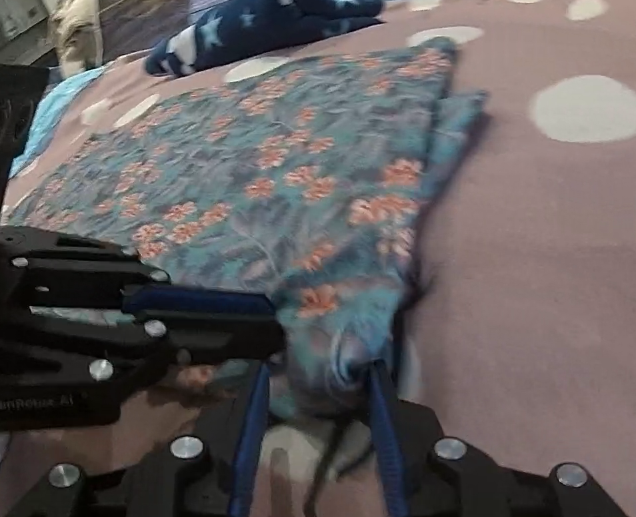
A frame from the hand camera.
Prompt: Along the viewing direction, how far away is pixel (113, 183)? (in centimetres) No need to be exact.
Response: 30 cm

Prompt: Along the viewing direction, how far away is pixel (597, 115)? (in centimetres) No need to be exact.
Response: 16 cm

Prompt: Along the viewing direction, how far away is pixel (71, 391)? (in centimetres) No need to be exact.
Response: 9 cm

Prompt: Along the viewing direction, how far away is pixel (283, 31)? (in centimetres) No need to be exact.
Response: 41 cm

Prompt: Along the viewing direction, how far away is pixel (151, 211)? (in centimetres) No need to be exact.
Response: 24 cm

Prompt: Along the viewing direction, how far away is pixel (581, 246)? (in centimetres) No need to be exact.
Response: 12 cm

